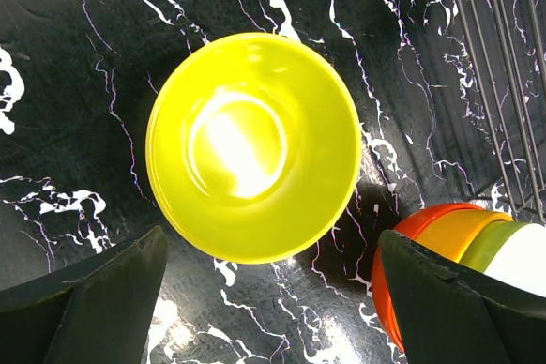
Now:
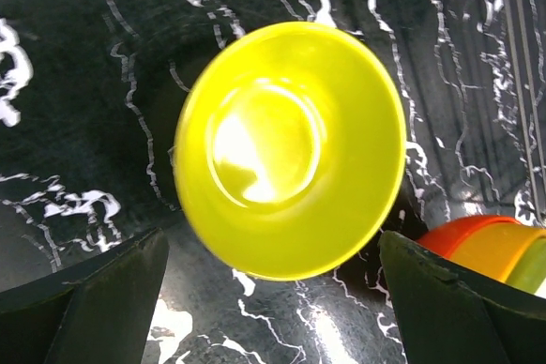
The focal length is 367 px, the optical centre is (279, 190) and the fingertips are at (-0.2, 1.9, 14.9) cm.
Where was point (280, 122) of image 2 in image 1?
[251, 125]
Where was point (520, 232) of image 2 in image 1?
[481, 216]
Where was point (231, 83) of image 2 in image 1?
[198, 91]
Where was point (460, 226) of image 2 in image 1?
[428, 213]
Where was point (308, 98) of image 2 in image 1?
[273, 102]
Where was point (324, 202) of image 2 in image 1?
[293, 194]
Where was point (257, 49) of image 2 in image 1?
[217, 57]
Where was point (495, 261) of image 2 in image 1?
[457, 241]
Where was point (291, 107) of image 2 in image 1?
[259, 112]
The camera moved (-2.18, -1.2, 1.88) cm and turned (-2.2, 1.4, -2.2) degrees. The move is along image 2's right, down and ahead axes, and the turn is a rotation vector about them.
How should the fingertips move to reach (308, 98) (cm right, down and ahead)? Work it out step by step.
Same point in image 1: (273, 102)
Lens distortion: small
Without the rotation = (273, 102) rotated by (2.2, -1.4, 2.2) degrees = (268, 87)
Parallax in x = 268 - 308 = -40 px
Pixels from centre = 268 - 279 = -11 px
Depth = (focal length × move right - pixels from centre × move ahead) / parallax = (367 × (-2.18) - (-11) × 1.88) / (-40) = (-800.06 - (-20.68)) / (-40) = -779.38 / (-40) = 19.5 cm
Right of the camera = (x - centre x) × depth / focal length = (308 - 279) × 19.5 / 367 = 1.5 cm
Down from the camera = (y - centre y) × depth / focal length = (98 - 190) × 19.5 / 367 = -4.9 cm
From the fingertips = (right, down, depth) - fingertips = (1.5, -4.9, 19.5) - (-0.2, 1.9, 14.9) = (1.7, -6.8, 4.6) cm
Between the fingers? no
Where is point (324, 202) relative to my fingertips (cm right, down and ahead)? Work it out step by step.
Same point in image 1: (293, 194)
Lens distortion: small
Without the rotation = (293, 194) rotated by (2.2, -1.4, 2.2) degrees = (284, 180)
Parallax in x = 284 - 324 = -40 px
Pixels from centre = 284 - 279 = 5 px
Depth = (focal length × move right - pixels from centre × move ahead) / parallax = (367 × (-2.18) - 5 × 1.88) / (-40) = (-800.06 - 9.4) / (-40) = -809.46 / (-40) = 20.2 cm
Right of the camera = (x - centre x) × depth / focal length = (324 - 279) × 20.2 / 367 = 2.5 cm
Down from the camera = (y - centre y) × depth / focal length = (202 - 190) × 20.2 / 367 = 0.7 cm
From the fingertips = (right, down, depth) - fingertips = (2.5, 0.7, 20.2) - (-0.2, 1.9, 14.9) = (2.7, -1.2, 5.3) cm
Between the fingers? no
